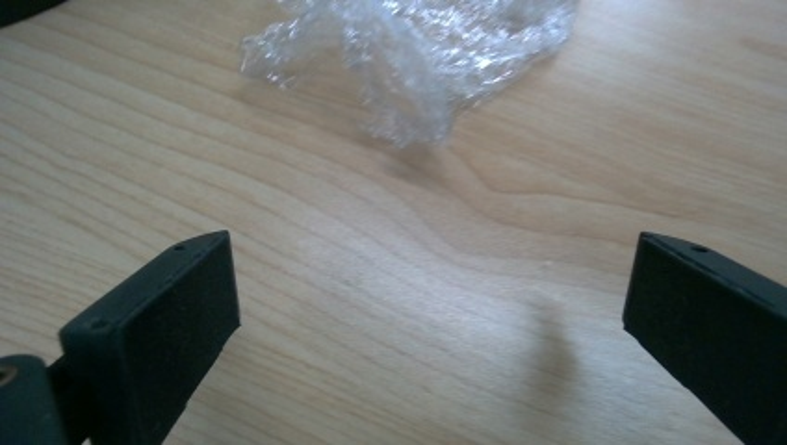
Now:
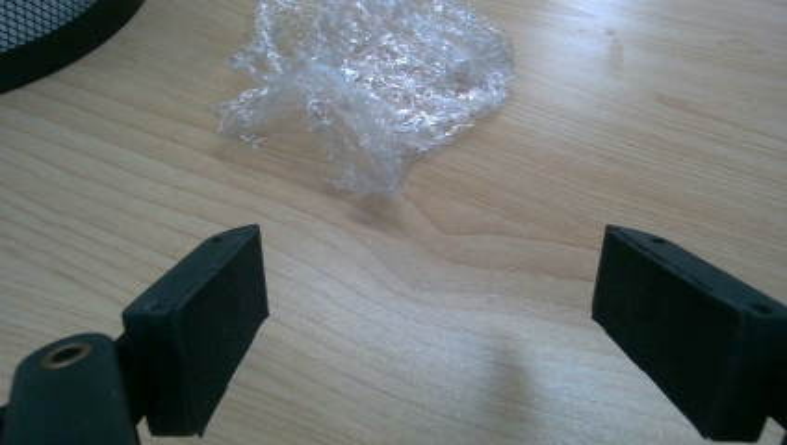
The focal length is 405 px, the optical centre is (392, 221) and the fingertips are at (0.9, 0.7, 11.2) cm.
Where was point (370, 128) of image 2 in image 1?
[415, 68]
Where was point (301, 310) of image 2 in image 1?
[333, 271]
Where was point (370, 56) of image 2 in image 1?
out of view
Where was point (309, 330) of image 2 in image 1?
[341, 294]
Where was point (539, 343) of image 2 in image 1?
[599, 318]
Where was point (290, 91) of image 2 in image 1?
[323, 23]
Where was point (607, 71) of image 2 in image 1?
[685, 10]
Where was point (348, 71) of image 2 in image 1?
[387, 3]
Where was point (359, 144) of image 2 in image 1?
[401, 86]
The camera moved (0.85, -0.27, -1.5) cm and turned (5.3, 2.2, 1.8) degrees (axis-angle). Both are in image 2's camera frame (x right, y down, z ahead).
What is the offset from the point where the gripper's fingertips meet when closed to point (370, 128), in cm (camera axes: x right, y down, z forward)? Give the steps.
In image 1: (415, 68)
Lens distortion: small
Corrected for the turn = (415, 68) rotated by (-5.3, -2.2, -1.8) degrees = (395, 109)
Shift in x = 395 - 370 = 25 px
Pixels from centre = 395 - 392 = 3 px
Depth = (focal length × move right - pixels from centre × move ahead) / shift = (405 × 0.85 - 3 × (-1.5)) / 25 = (344.25 - (-4.5)) / 25 = 348.75 / 25 = 13.9 cm
Right of the camera = (x - centre x) × depth / focal length = (370 - 392) × 13.9 / 405 = -0.8 cm
Down from the camera = (y - centre y) × depth / focal length = (128 - 221) × 13.9 / 405 = -3.2 cm
Offset = (right, down, depth) - fingertips = (-0.8, -3.2, 13.9) - (0.9, 0.7, 11.2) = (-1.7, -3.9, 2.7) cm
Would closing now pinch that exact spot? no
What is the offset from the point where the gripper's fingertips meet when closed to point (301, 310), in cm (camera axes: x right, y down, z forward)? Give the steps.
In image 1: (333, 271)
Lens distortion: small
Corrected for the turn = (333, 271) rotated by (-5.3, -2.2, -1.8) degrees = (318, 312)
Shift in x = 318 - 301 = 17 px
Pixels from centre = 318 - 392 = -74 px
Depth = (focal length × move right - pixels from centre × move ahead) / shift = (405 × 0.85 - (-74) × (-1.5)) / 17 = (344.25 - 111) / 17 = 233.25 / 17 = 13.7 cm
Right of the camera = (x - centre x) × depth / focal length = (301 - 392) × 13.7 / 405 = -3.1 cm
Down from the camera = (y - centre y) × depth / focal length = (310 - 221) × 13.7 / 405 = 3.0 cm
Offset = (right, down, depth) - fingertips = (-3.1, 3.0, 13.7) - (0.9, 0.7, 11.2) = (-4.0, 2.3, 2.5) cm
Would closing now pinch that exact spot? no
